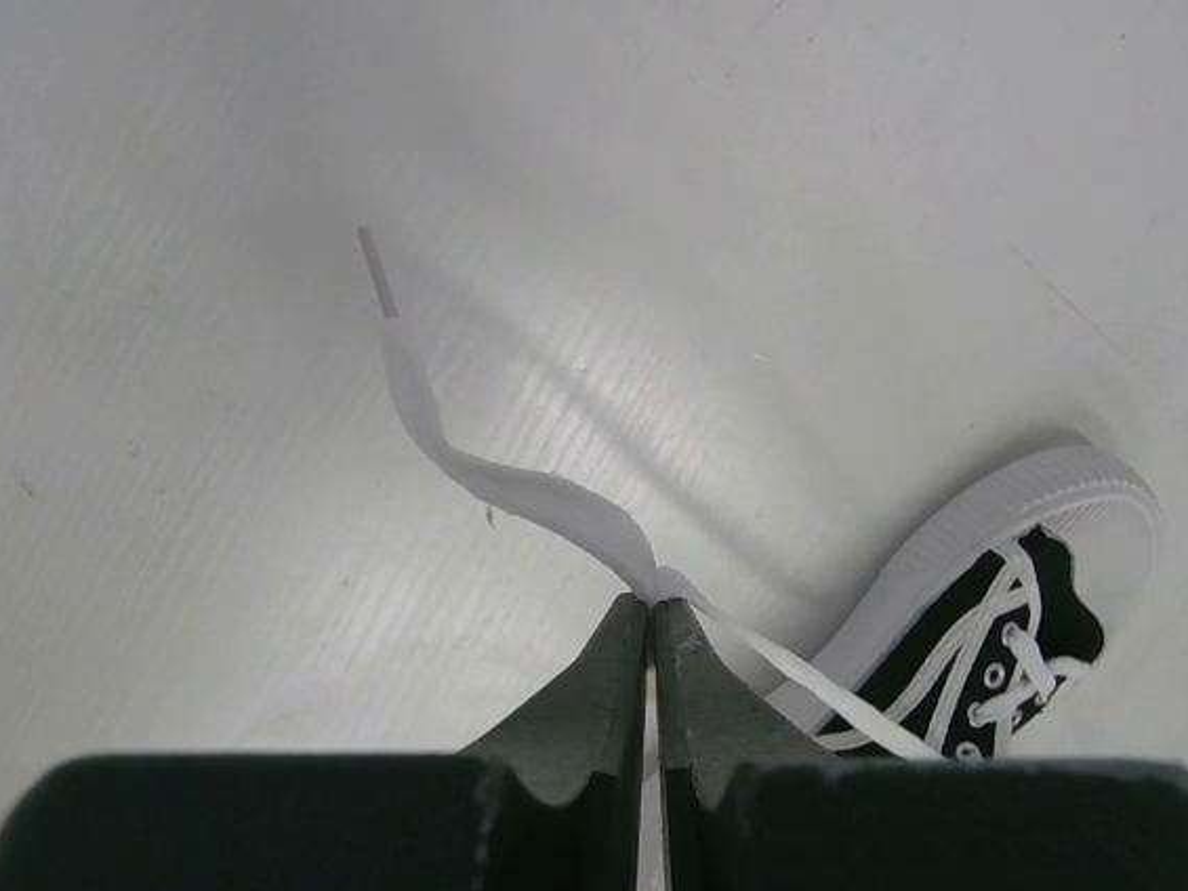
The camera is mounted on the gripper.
**How wide do my fingers need to spread to hold the shoe? Tell me briefly.**
The real width of the shoe is roughly 84 mm.

**Along its longest axis, how long is the shoe? Tell me briefly.**
A ruler laid along the shoe would read about 120 mm.

